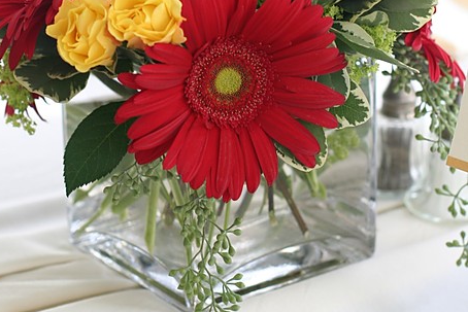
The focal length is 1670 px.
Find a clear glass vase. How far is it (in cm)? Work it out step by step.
Location: (261, 213)
Opposite edges: (72, 229), (372, 216)
Span in the image = √((372 − 72)² + (229 − 216)²) = 300 px
Real span ≈ 14.8 cm
Depth = focal length × real span / span in the image = 1670 × 14.8 / 300 = 82.4 cm
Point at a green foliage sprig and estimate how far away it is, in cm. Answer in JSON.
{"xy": [192, 233], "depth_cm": 73.9}
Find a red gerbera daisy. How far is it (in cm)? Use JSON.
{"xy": [235, 87], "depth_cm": 71.2}
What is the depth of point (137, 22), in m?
0.70
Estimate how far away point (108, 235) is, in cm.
83.9
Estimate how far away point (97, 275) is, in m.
0.83
